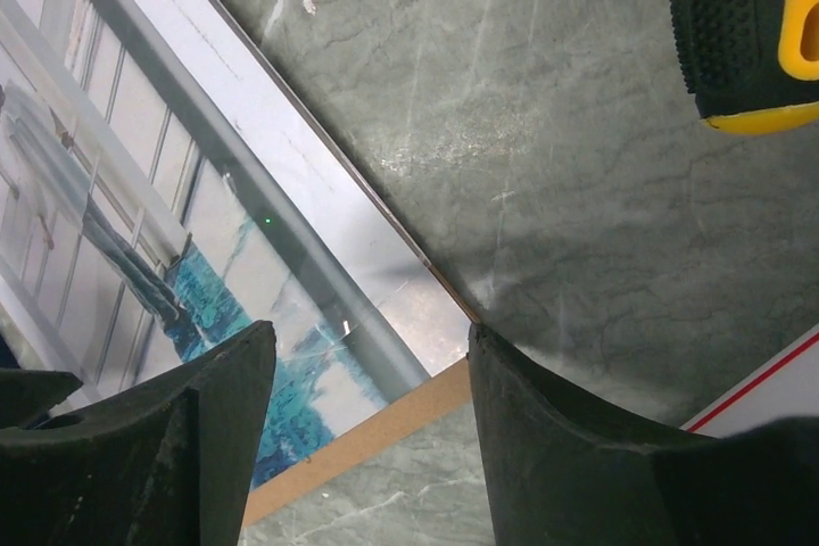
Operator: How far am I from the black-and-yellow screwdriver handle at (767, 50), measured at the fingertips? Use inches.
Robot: 4 inches
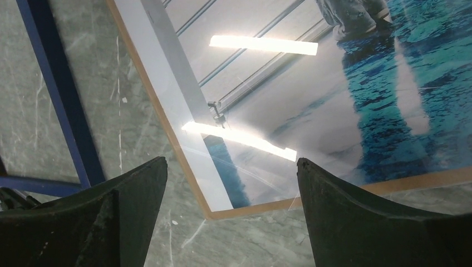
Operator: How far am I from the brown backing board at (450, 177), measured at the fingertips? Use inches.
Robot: 5 inches
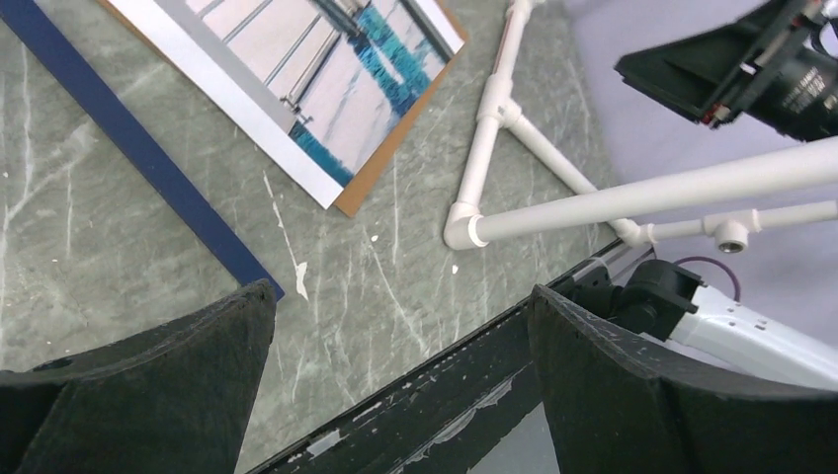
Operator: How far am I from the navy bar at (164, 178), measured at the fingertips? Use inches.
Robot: 9 inches
